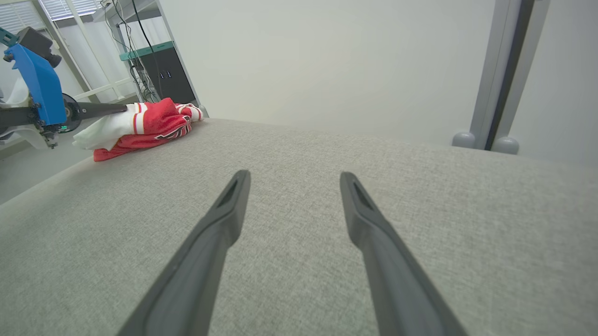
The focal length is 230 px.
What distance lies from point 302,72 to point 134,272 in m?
0.567

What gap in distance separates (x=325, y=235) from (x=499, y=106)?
0.457 metres

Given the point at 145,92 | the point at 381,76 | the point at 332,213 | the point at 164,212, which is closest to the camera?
the point at 332,213

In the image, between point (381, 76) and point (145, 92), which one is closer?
point (381, 76)

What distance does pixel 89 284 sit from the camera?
15.5 cm

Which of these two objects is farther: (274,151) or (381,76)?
(381,76)

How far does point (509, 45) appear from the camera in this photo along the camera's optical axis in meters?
0.354

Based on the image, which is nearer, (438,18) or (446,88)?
(438,18)

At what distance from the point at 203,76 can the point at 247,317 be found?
925 millimetres

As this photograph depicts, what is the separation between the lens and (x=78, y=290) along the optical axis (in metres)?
0.152

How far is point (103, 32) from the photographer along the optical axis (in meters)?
2.168

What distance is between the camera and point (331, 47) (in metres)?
0.522

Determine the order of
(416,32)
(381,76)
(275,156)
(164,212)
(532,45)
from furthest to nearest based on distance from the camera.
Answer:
(381,76) → (416,32) → (532,45) → (275,156) → (164,212)

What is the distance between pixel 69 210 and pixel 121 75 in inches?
110.92

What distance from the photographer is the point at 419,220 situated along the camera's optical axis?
151 millimetres

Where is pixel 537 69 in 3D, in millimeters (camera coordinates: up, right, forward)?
(153, 383, 341)

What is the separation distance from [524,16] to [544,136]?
0.204m

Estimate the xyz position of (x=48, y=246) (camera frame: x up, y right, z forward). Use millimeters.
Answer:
(-75, -232, 202)

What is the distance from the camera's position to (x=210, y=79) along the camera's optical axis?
0.856 meters

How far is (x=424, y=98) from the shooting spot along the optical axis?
46.2 centimetres

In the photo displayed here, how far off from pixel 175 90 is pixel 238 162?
1.828 m

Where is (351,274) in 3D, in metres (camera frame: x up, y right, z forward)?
(-0.061, 0.031, 0.128)

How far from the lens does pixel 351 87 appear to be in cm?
54.3
